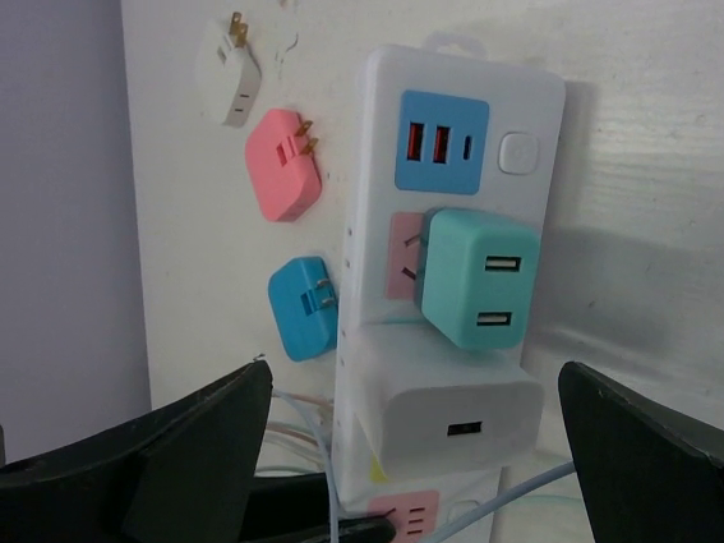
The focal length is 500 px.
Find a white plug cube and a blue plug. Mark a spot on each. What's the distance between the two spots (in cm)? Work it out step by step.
White plug cube: pixel (227, 76), depth ≈ 35.5 cm
Blue plug: pixel (301, 293), depth ≈ 33.1 cm
Gap in the image plane ≈ 16.7 cm
Depth gap = 35.5 - 33.1 = 2.4 cm
Distance = √(gap in the image plane² + depth gap²) = √(16.7² + 2.4²) = 16.9 cm
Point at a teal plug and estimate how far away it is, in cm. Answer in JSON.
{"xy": [478, 267], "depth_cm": 15.0}
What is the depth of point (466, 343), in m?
0.155
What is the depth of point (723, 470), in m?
0.071
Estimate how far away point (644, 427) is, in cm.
9.4
